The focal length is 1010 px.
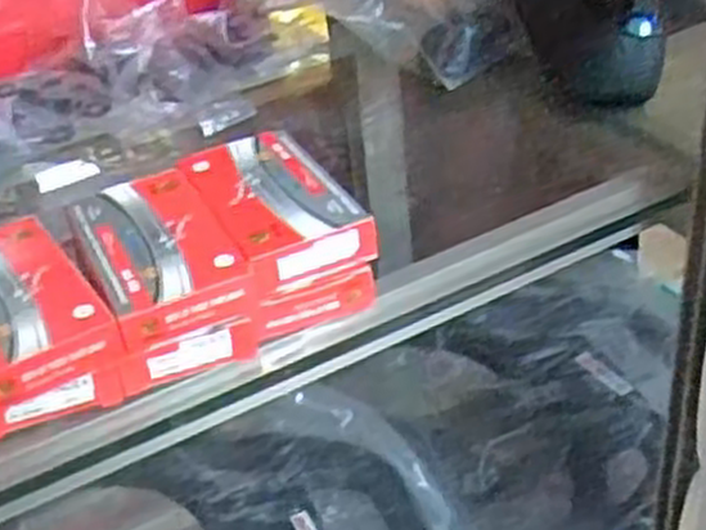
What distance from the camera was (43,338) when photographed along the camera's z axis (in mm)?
375

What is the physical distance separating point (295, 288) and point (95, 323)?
0.268 ft

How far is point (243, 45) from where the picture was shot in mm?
642

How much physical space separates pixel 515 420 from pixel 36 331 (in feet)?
1.568

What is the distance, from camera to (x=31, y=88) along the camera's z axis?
0.607 meters

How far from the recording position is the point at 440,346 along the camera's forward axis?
82.5cm

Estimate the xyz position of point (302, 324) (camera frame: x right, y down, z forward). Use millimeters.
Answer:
(-21, 25, 423)

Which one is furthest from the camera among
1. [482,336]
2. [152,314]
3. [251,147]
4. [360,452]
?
[482,336]

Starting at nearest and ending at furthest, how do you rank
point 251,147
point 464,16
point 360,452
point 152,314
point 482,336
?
point 152,314 < point 251,147 < point 464,16 < point 360,452 < point 482,336

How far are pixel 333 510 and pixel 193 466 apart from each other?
0.113 meters

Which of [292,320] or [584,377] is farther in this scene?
[584,377]

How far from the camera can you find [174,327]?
394 millimetres

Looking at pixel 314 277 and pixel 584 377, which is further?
pixel 584 377

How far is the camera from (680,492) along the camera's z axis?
0.573m

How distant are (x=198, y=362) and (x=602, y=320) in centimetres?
47.0

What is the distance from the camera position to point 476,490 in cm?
75.6

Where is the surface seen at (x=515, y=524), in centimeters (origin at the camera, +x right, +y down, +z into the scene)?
(11.3, 18.0, 69.9)

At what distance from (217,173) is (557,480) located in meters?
0.378

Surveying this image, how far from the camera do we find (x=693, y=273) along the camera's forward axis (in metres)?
0.493

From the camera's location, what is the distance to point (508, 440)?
771 millimetres

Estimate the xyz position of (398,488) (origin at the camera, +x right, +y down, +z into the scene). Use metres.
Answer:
(0.032, 0.157, 0.709)

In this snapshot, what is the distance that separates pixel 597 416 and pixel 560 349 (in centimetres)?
6.4

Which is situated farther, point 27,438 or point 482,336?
point 482,336
